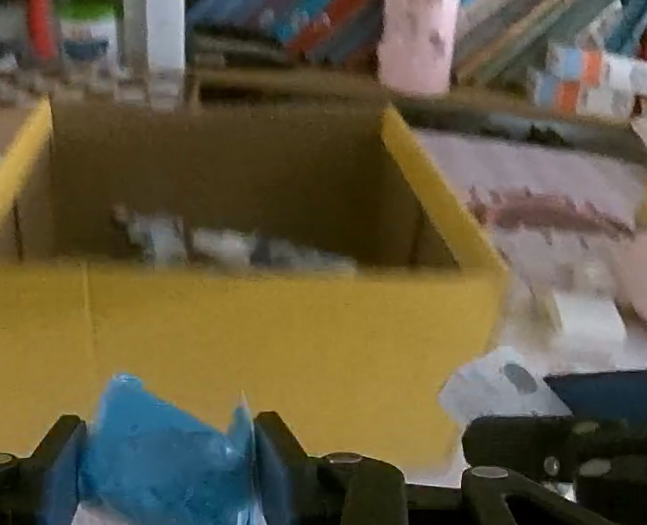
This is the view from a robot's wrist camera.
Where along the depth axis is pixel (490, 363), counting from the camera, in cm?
~21.0 centimetres.

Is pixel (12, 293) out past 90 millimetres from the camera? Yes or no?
Yes.

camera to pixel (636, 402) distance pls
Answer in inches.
~7.3 inches.

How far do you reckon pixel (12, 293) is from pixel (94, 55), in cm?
~62.6 centimetres.

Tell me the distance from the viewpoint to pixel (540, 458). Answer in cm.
~16.4 centimetres.

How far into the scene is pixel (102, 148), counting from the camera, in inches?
~16.7 inches.

